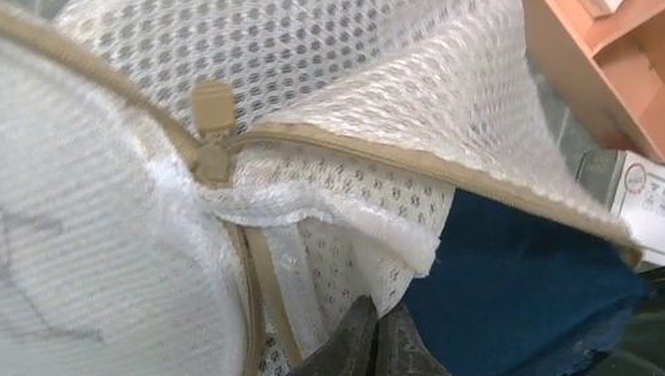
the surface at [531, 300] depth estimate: 0.200 meters.
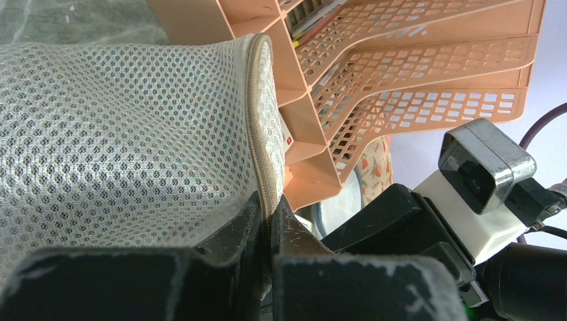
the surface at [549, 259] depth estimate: 0.191 meters.
